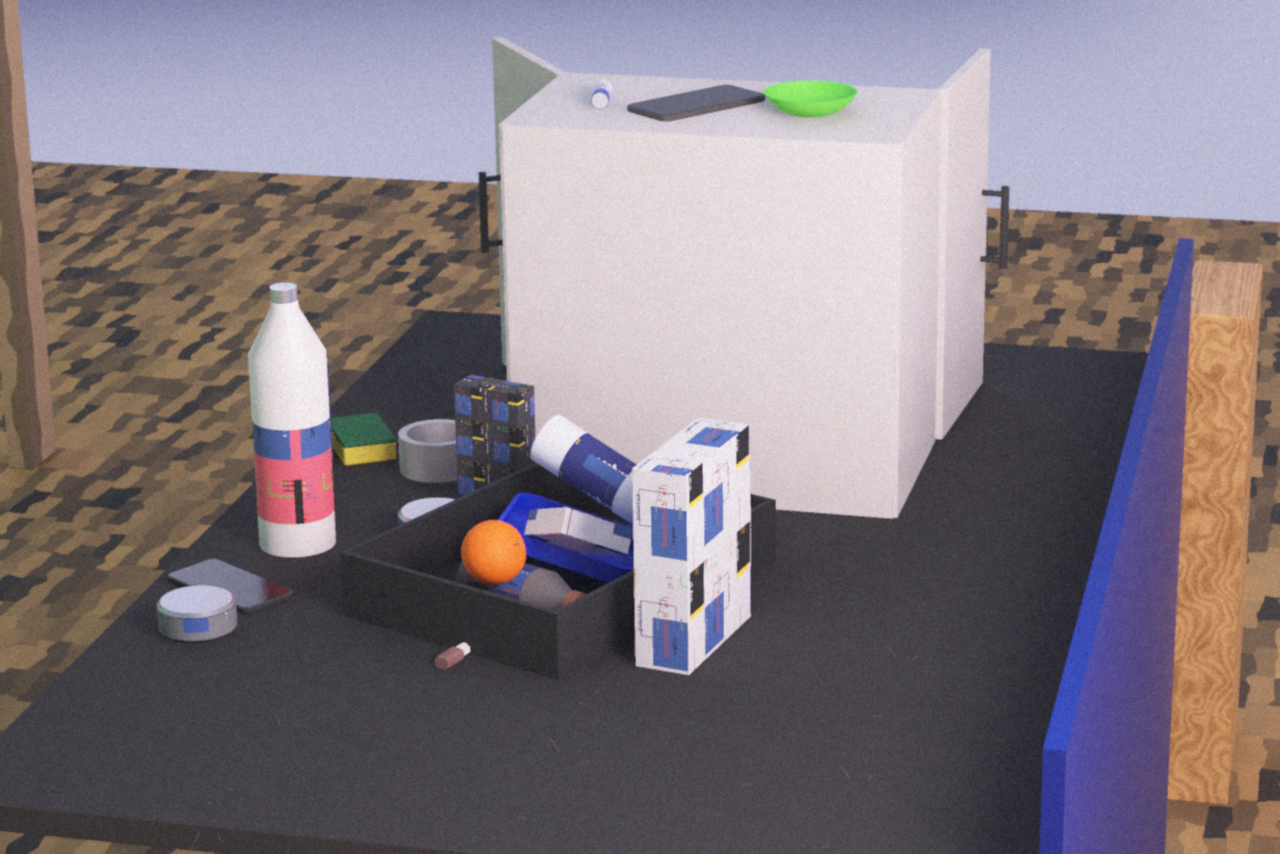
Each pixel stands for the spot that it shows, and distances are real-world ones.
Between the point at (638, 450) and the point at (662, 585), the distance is 0.51 m.
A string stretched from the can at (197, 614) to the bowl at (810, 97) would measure 0.97 m.
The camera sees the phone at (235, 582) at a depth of 3.43 m.
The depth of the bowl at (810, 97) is 3.64 m.
